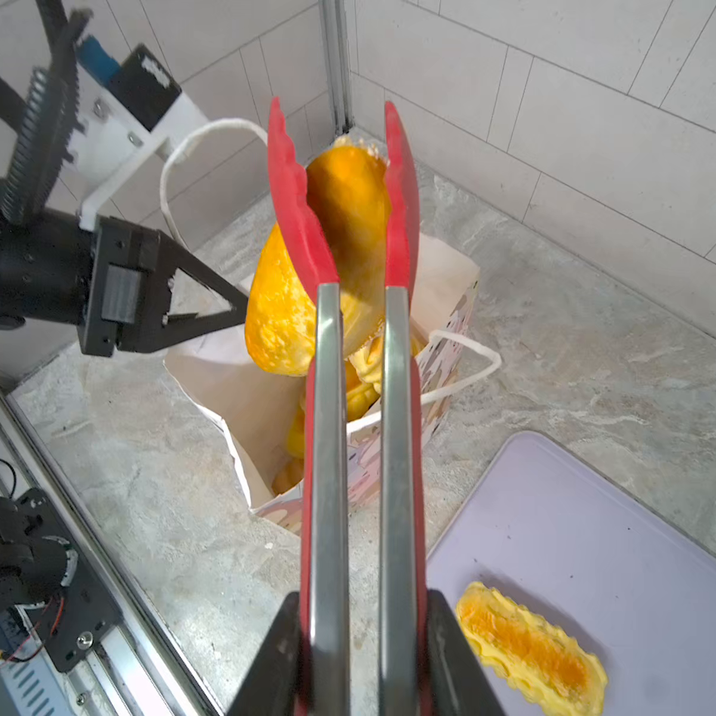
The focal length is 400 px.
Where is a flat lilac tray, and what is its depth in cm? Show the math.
Pixel: (649, 558)
Edges: (608, 686), (705, 551)
Size in the image = √((705 − 608)² + (686 − 551)²) = 166 px
Physical size ≈ 17.2 cm
Depth = focal length × physical size / size in the image = 400 × 17.2 / 166 = 41.4 cm
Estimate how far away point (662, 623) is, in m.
0.410
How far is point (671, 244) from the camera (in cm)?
52.4
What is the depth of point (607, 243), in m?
0.585
